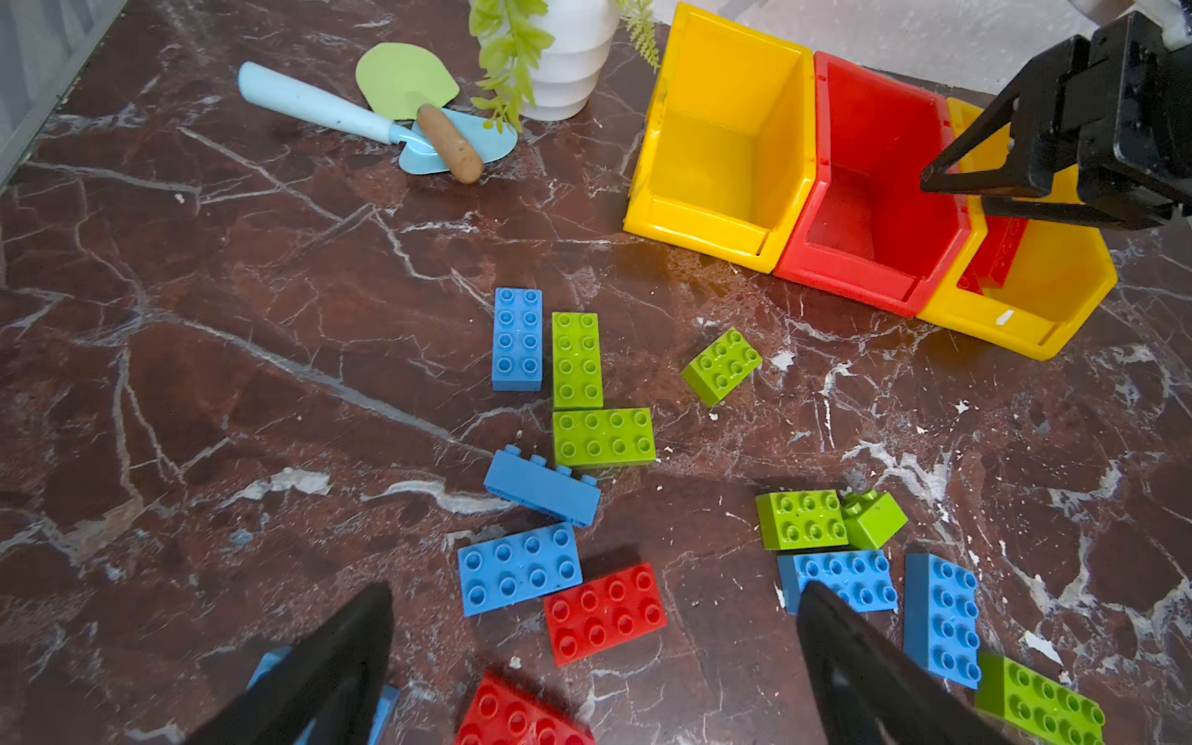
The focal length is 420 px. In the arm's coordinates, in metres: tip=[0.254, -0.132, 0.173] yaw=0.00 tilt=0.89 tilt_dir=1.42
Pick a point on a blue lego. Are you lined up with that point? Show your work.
Blue lego: at (519, 567)
Going straight down, the gripper lands at: (540, 587)
Error right in the image ≈ -0.012 m
Error up in the image ≈ 0.009 m
Image right, in the arm's axes = (cos(yaw), sin(yaw)) = (cos(0.00), sin(0.00)) = (1.000, 0.000)
Image up, in the arm's axes = (-sin(yaw), cos(yaw)) = (0.000, 1.000)
Move = error right · image right + error up · image up = -0.012 · (1.000, 0.000) + 0.009 · (0.000, 1.000) = (-0.012, 0.009) m
New position = tip + move = (0.254, -0.132) + (-0.012, 0.009) = (0.242, -0.123) m
Distance to move = √((-0.012)² + 0.009²) = 0.015 m
Lined up (within 0.02 m)? 0.015 < 0.02, so yes
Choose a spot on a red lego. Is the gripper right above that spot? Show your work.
Red lego: at (603, 609)
Going straight down, the gripper lands at: (540, 587)
Error right in the image ≈ 0.035 m
Error up in the image ≈ -0.011 m
Image right, in the arm's axes = (cos(yaw), sin(yaw)) = (cos(0.00), sin(0.00)) = (1.000, 0.000)
Image up, in the arm's axes = (-sin(yaw), cos(yaw)) = (0.000, 1.000)
Move = error right · image right + error up · image up = 0.035 · (1.000, 0.000) + (-0.011) · (0.000, 1.000) = (0.035, -0.011) m
New position = tip + move = (0.254, -0.132) + (0.035, -0.011) = (0.289, -0.143) m
Distance to move = √(0.035² + (-0.011)²) = 0.037 m
Lined up (within 0.02 m)? 0.037 ≥ 0.02, so no
